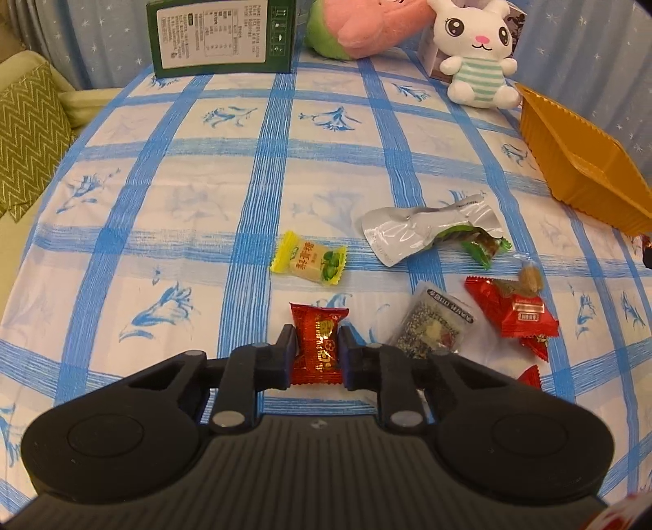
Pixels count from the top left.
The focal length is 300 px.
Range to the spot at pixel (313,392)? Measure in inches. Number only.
6.3
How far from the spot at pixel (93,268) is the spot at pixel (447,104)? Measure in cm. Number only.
45.3
